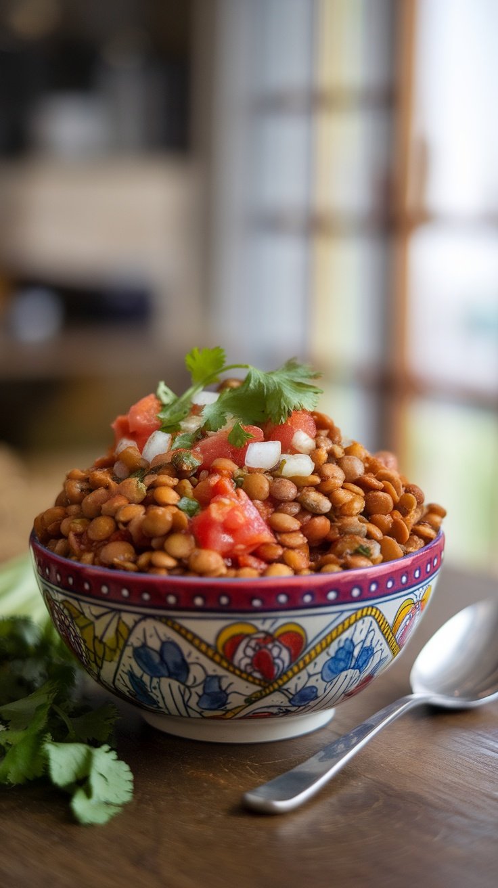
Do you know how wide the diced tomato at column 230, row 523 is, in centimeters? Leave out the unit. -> 2.1
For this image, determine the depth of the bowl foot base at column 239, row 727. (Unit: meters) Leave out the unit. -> 0.547
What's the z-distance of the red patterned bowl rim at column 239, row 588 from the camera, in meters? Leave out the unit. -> 0.500
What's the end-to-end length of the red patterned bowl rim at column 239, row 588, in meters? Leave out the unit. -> 0.131
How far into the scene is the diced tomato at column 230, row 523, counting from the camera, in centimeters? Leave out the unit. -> 51.7
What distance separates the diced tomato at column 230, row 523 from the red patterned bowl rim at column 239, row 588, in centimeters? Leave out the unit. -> 2.6
